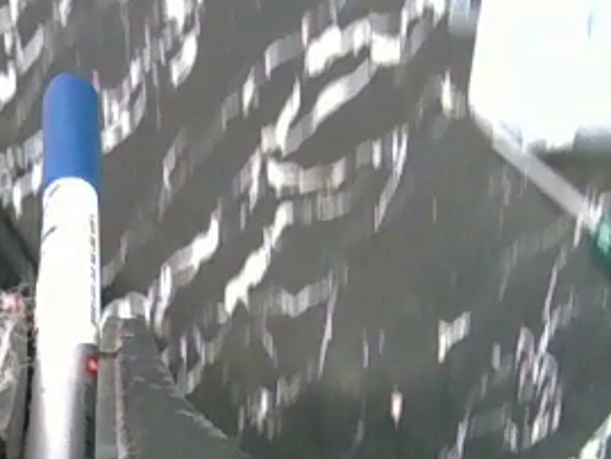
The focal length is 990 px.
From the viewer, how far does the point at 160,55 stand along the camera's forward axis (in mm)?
546

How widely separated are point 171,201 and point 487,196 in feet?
0.54

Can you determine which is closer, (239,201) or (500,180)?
(500,180)

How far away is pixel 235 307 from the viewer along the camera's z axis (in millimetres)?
455

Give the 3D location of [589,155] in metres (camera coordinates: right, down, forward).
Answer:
(0.104, -0.028, 0.397)

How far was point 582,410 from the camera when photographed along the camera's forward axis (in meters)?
0.36

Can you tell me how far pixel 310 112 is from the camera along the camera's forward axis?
47.6cm

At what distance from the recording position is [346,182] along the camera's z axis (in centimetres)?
45.0

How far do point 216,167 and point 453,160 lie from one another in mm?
124

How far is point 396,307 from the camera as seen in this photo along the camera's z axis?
41.5 cm

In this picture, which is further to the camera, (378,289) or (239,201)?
(239,201)

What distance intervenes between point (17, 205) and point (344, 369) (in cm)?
24.8

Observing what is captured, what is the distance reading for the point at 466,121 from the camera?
430 mm

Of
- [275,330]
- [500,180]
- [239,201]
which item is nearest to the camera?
[500,180]

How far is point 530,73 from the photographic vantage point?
37.6 cm

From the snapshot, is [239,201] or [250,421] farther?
[239,201]

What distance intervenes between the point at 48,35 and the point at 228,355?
0.27 m

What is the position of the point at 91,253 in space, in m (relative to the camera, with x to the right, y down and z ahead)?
(-0.036, 0.004, 0.160)

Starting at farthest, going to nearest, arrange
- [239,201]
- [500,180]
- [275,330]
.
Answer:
[239,201] → [275,330] → [500,180]

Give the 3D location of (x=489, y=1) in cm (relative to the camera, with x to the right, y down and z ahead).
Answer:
(6.8, -8.7, 39.4)

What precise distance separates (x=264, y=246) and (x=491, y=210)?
0.11 metres

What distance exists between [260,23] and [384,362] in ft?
0.65

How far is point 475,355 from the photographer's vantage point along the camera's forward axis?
1.281 ft
